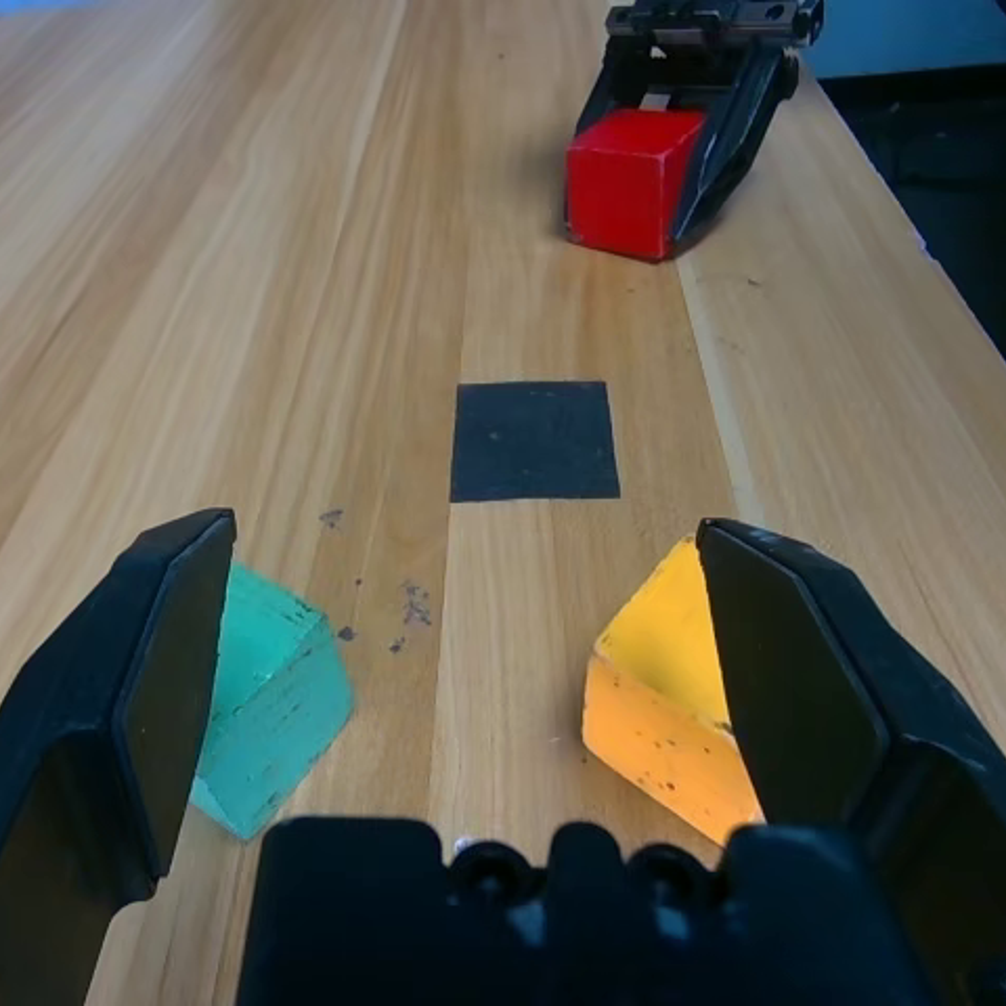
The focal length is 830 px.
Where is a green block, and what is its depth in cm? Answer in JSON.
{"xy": [265, 705], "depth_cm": 16.4}
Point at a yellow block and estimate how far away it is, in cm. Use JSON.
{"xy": [665, 705], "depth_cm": 14.8}
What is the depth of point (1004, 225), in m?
1.497
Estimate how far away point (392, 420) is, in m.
0.273
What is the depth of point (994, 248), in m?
1.455
